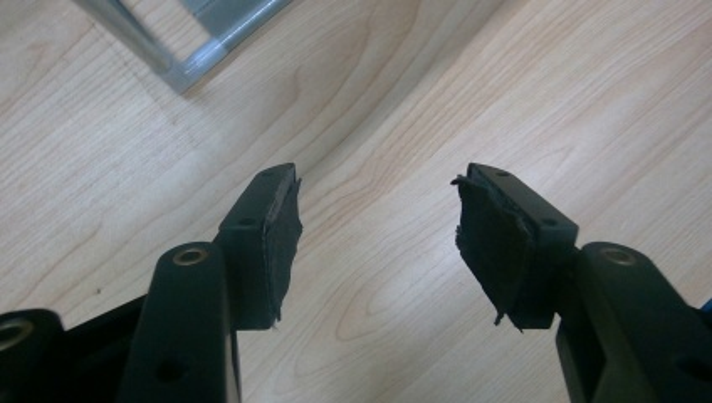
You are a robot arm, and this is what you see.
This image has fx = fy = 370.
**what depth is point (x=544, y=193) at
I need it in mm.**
212 millimetres

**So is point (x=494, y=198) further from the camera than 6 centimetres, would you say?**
Yes

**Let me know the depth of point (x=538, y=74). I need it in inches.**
8.4 inches

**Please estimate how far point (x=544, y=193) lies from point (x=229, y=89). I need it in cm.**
18.9 centimetres

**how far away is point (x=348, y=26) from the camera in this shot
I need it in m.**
0.206 metres

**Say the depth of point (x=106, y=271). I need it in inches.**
7.6 inches

